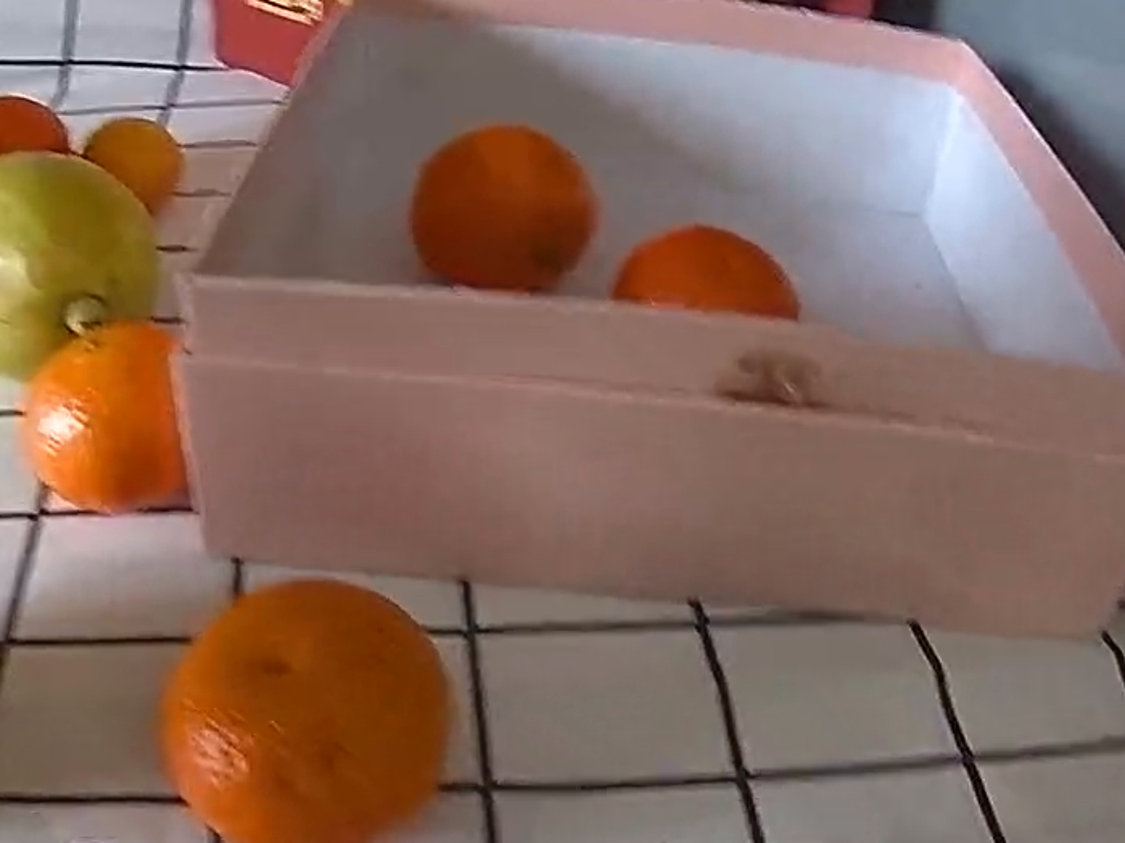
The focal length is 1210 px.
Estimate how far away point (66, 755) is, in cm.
21.7
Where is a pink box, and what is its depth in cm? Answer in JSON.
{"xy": [968, 460], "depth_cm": 21.7}
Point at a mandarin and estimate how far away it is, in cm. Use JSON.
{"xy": [306, 715], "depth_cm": 18.1}
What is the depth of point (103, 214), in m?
0.267
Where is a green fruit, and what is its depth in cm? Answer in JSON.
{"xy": [37, 250], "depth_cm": 25.8}
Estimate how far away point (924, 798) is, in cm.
21.3
